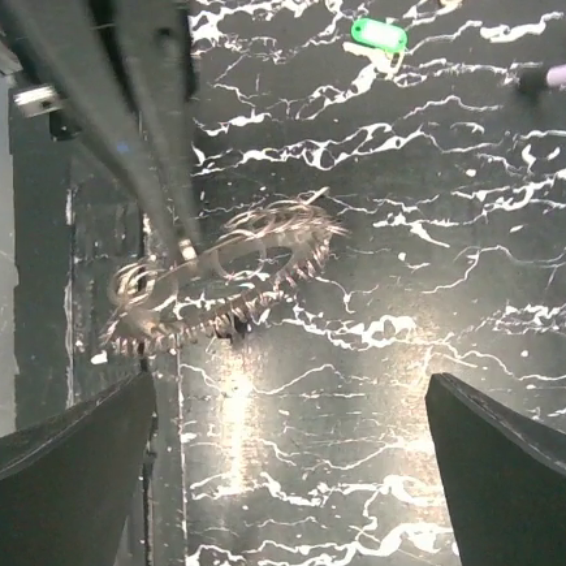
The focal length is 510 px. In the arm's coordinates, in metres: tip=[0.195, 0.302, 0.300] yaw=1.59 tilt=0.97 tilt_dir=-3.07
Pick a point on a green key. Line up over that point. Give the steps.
Green key: at (388, 38)
Where the gripper would land: (320, 376)
Offset right in the image ≈ 0.061 m
Offset up in the image ≈ 0.289 m
Image right, in the arm's axes = (cos(yaw), sin(yaw)) = (cos(1.59), sin(1.59)) = (-0.019, 1.000)
Image up, in the arm's axes = (-sin(yaw), cos(yaw)) = (-1.000, -0.019)
Move = offset right × image right + offset up × image up = 0.061 × (-0.019, 1.000) + 0.289 × (-1.000, -0.019) = (-0.290, 0.056) m
New position = tip + move = (0.195, 0.302) + (-0.290, 0.056) = (-0.095, 0.358) m
Length of the move = √((-0.290)² + 0.056²) = 0.295 m
Lined up before moving (within 0.02 m)? 0.295 ≥ 0.02, so no
